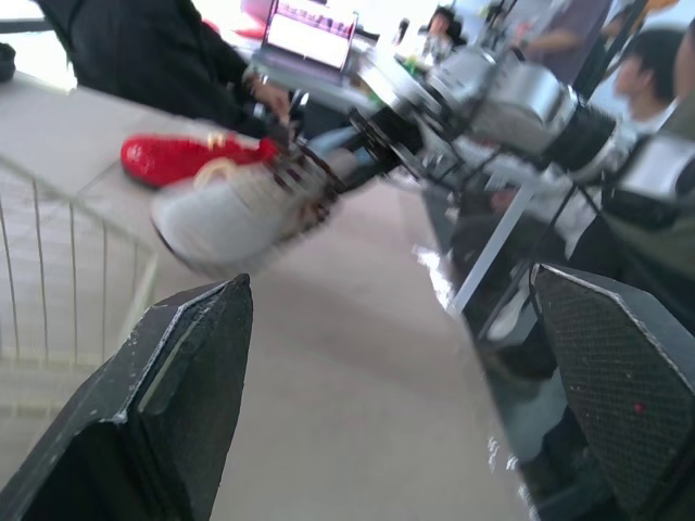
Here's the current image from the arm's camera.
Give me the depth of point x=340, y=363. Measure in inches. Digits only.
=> 12.4
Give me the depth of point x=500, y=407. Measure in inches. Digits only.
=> 12.9
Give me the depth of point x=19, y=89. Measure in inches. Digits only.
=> 20.8
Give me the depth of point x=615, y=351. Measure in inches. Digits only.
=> 2.8
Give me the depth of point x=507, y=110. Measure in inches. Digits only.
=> 11.9
